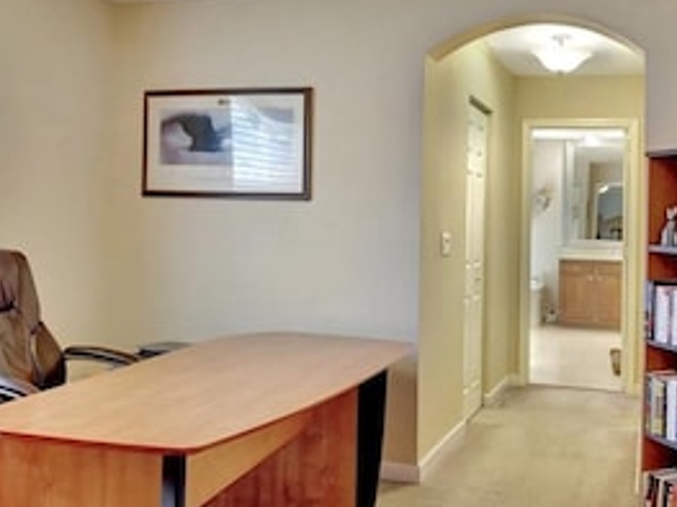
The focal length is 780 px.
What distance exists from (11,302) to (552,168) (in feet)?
23.4

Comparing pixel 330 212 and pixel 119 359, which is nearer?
pixel 119 359

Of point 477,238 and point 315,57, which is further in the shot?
point 477,238

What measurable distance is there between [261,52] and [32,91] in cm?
108

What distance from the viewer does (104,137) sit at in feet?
14.3

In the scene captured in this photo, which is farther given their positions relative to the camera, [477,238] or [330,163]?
[477,238]

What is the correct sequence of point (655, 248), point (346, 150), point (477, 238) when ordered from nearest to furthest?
point (655, 248) < point (346, 150) < point (477, 238)

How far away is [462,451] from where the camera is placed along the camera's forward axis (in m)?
4.28

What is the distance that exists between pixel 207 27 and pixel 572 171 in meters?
6.26

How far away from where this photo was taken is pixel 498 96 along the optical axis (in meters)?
5.35

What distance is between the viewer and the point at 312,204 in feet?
12.9

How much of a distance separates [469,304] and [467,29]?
187 centimetres

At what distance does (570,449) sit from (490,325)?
1375mm

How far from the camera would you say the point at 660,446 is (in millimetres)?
3141

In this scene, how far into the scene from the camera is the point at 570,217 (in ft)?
30.5

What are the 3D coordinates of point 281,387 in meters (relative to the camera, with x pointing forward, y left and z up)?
(2.50, 0.16, -0.42)

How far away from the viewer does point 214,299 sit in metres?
4.15

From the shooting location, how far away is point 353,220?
12.7ft

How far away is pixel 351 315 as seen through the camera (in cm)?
386

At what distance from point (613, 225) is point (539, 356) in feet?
8.64

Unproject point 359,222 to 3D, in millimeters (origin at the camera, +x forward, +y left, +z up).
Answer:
(3850, -120, 152)

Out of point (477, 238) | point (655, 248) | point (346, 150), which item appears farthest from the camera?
point (477, 238)

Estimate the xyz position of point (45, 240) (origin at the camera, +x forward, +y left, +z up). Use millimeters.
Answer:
(4004, 1393, 63)
